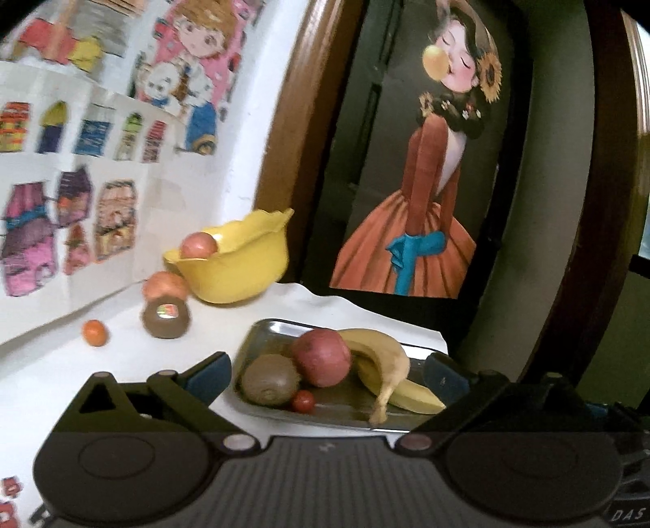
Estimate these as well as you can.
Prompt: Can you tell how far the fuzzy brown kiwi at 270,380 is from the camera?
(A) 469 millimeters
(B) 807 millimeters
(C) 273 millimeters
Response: C

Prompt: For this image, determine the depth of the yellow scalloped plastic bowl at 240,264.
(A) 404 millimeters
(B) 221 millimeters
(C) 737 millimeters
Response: A

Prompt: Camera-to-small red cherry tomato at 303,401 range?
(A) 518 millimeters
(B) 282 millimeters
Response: B

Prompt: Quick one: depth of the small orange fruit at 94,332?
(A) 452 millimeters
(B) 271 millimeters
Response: B

